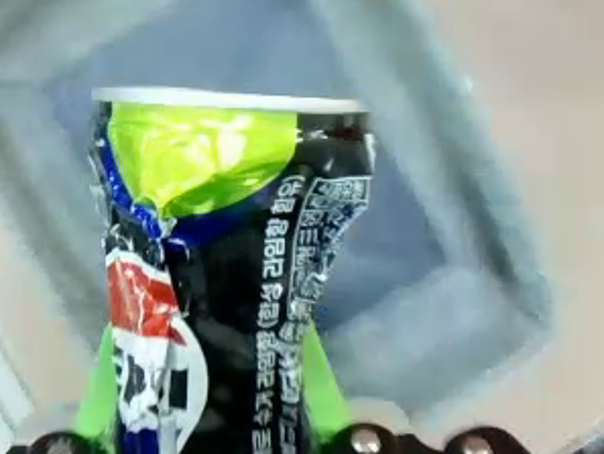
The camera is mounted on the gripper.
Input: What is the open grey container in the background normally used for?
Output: It is normally used for holding or storing things.
Input: From this vantage point, how far off is the spot at x=588, y=76, in centimetres? Tell me briefly.
Output: 43.1 cm from the camera.
Input: Need depth of the spot at x=228, y=239 from the camera. (Unit: centimetres) Answer in a sentence.
Output: The spot at x=228, y=239 sits about 10.8 cm away.
Input: Report the depth value at the square grey fabric basket at x=444, y=263. (Unit: centimetres) Tell me briefly.
Output: Roughly 42.3 cm.
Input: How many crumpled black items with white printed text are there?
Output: Just one
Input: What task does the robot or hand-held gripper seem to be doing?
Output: Putting crumpled packaging into a bin
